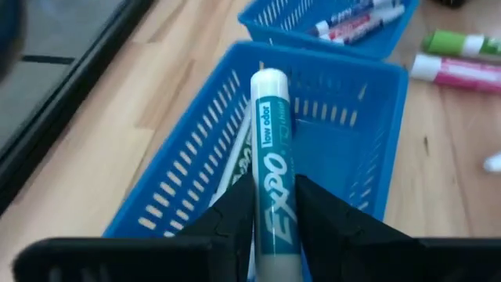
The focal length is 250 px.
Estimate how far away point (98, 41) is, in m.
0.28
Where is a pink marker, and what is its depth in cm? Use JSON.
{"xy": [470, 75], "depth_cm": 18.6}
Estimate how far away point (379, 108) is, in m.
0.16
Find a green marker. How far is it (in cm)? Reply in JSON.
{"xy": [448, 43], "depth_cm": 21.0}
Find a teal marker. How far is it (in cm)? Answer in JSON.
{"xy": [277, 251], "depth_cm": 8.2}
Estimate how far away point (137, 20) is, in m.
0.32
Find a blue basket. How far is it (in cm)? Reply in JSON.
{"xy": [277, 19], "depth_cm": 23.4}
